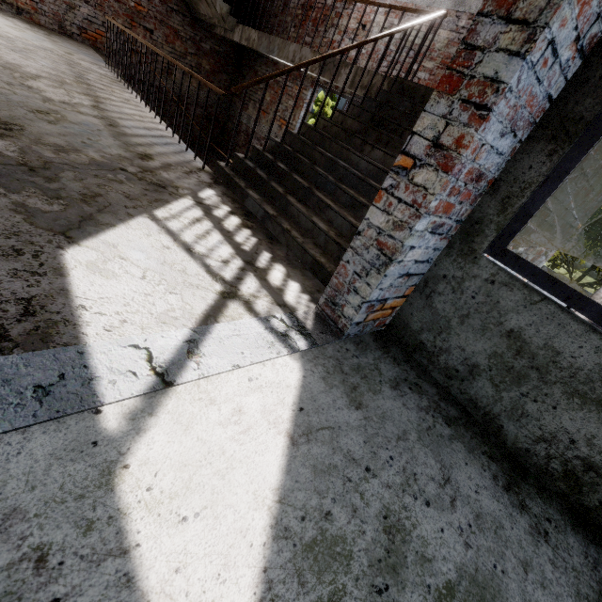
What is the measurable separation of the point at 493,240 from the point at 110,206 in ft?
8.13

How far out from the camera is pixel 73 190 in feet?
6.77

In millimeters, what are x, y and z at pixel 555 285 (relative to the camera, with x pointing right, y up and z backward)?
(1308, 80, -1548)

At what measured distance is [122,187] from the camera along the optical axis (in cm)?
238

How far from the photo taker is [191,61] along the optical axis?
29.2 feet

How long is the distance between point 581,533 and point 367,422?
1184 millimetres

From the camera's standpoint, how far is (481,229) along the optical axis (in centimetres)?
176

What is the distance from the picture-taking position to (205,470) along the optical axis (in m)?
1.04

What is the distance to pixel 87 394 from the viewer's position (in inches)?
42.0

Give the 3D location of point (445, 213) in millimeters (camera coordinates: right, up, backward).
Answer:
(777, 468, -1619)

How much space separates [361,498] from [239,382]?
0.69 metres

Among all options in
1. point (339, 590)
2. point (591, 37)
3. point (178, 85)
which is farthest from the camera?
point (178, 85)

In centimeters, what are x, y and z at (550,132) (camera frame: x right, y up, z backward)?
(124, 84, -150)

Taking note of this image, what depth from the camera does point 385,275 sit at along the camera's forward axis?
1688 millimetres

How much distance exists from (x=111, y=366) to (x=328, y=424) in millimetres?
951

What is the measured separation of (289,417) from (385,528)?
1.77ft

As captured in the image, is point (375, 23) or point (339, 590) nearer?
point (339, 590)

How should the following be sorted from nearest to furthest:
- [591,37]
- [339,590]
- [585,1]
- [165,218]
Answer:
[339,590] < [585,1] < [591,37] < [165,218]

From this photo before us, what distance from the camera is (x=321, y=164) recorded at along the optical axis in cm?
338

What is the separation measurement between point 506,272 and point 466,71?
3.34 feet

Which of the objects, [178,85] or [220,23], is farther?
[178,85]

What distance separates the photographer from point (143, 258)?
1.79 m

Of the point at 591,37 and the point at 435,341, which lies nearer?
the point at 591,37
